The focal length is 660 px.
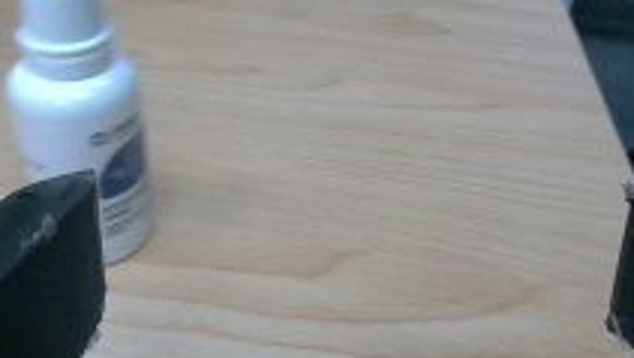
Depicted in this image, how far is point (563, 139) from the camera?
245 millimetres

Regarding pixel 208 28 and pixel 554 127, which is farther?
pixel 208 28

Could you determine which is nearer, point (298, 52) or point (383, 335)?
point (383, 335)

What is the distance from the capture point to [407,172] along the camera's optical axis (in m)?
0.219

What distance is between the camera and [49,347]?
7.9 cm

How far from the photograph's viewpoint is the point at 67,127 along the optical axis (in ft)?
0.482

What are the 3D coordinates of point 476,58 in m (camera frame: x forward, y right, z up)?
(0.292, 0.070, 0.053)

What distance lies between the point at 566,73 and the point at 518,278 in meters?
0.138

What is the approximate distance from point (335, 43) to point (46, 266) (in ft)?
0.752

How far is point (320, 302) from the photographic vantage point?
0.170 meters

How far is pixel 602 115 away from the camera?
26.4 centimetres

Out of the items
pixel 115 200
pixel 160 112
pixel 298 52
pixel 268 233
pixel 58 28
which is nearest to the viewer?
pixel 58 28

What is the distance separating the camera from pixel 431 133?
0.240 m

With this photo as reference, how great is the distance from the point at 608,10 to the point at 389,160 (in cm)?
157.0

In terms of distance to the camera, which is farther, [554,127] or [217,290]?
[554,127]

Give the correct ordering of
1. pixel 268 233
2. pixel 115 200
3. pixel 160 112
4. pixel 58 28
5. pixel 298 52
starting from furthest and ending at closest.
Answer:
pixel 298 52
pixel 160 112
pixel 268 233
pixel 115 200
pixel 58 28

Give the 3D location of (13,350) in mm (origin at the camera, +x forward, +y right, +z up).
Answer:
(70, -33, -19)

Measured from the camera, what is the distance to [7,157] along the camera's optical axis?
0.205 meters

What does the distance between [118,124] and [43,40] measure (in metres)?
0.025

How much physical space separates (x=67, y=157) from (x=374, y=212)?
92 millimetres

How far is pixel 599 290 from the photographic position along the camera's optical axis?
18.4cm

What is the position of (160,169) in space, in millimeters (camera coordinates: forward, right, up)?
(208, -50, 3)

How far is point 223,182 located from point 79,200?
117 millimetres
